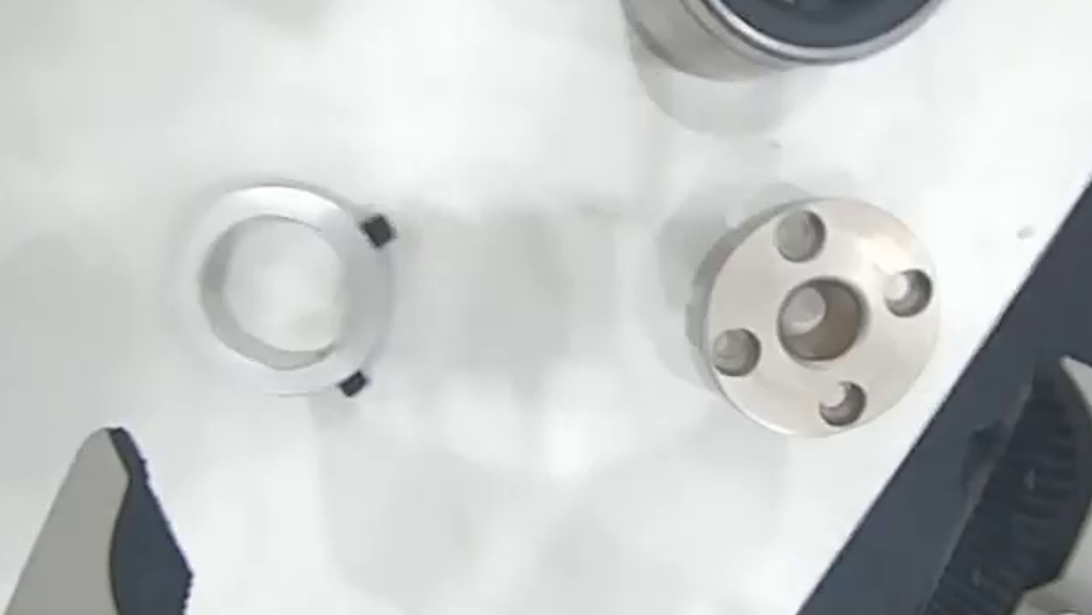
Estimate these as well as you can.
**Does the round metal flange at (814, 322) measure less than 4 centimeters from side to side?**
nope

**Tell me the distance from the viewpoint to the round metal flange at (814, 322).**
20.9 centimeters

